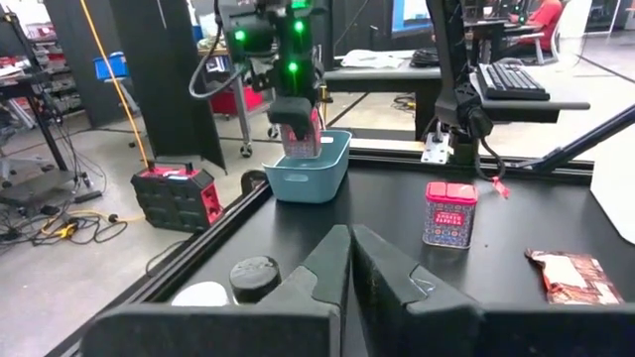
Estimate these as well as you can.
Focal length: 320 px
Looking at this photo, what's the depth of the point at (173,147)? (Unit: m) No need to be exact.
Approx. 3.20 m

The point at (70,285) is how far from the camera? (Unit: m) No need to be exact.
Approx. 1.77 m

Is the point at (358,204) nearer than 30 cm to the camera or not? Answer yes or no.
No

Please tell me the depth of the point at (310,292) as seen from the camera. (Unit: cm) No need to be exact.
Approx. 6 cm

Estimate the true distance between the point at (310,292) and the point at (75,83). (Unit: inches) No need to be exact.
Approx. 212 in

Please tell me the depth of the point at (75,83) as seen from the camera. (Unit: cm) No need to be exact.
Approx. 418 cm

